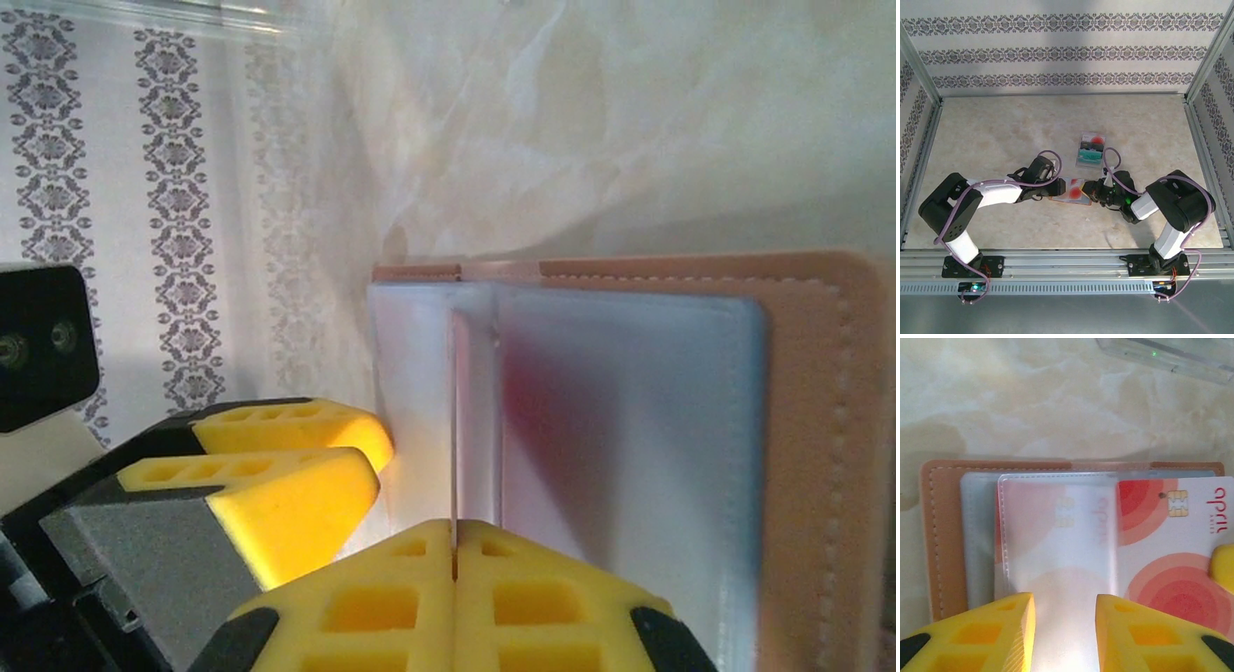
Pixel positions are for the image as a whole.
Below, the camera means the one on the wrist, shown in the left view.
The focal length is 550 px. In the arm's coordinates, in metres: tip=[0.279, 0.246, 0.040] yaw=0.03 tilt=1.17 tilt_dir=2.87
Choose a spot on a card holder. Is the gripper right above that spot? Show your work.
Card holder: at (812, 421)
Where the gripper would land: (571, 520)
Offset right in the image: about 0.042 m
Offset up in the image: about 0.032 m
Image right, in the arm's axes = (cos(yaw), sin(yaw)) = (cos(0.03), sin(0.03)) = (1.000, 0.030)
Image up, in the arm's axes = (-sin(yaw), cos(yaw)) = (-0.030, 1.000)
Move = offset right * image right + offset up * image up = 0.042 * (1.000, 0.030) + 0.032 * (-0.030, 1.000) = (0.041, 0.033) m
Target = tip + move = (0.279, 0.246) + (0.041, 0.033) = (0.320, 0.279) m
Distance to move = sqrt(0.041^2 + 0.033^2) = 0.053 m
Lined up (within 0.02 m)? 0.053 >= 0.02, so no
